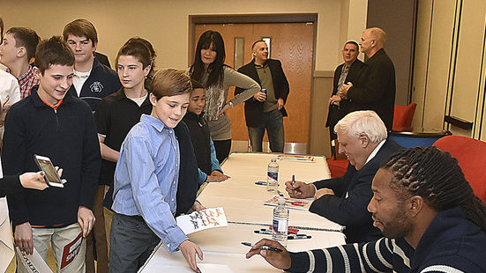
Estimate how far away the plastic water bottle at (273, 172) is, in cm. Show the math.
Edge pixels: (273, 157), (272, 191)
Actual size ≈ 20.3 cm
Size in pixels = √((273 - 272)² + (191 - 157)²) = 34 px
Focal length ≈ 570 px
Depth = focal length · actual size / size in pixels = 570 · 20.3 / 34 = 340.3 cm
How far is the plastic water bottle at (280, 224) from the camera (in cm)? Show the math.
Edge pixels: (282, 196), (278, 241)
Actual size ≈ 18.9 cm
Size in pixels = √((282 - 278)² + (241 - 196)²) = 45 px
Depth = focal length · actual size / size in pixels = 570 · 18.9 / 45 = 239.4 cm
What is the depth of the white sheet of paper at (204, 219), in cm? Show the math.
Edge pixels: (177, 226), (225, 214)
Actual size ≈ 18.0 cm
Size in pixels = √((225 - 177)² + (226 - 214)²) = 49 px
Depth = focal length · actual size / size in pixels = 570 · 18.0 / 49 = 209.4 cm
